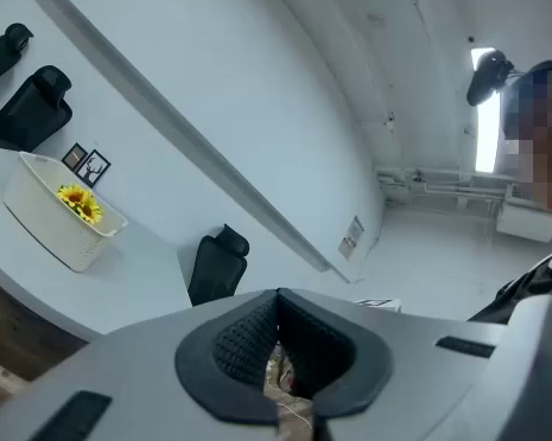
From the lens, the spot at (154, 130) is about 0.95 m away.
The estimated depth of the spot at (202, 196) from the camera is 1.23 m.
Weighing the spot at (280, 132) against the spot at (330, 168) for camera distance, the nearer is the spot at (280, 132).
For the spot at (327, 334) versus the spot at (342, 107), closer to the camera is the spot at (327, 334).
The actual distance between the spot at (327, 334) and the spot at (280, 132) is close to 1.47 m.
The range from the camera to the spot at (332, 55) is 1.33 m.
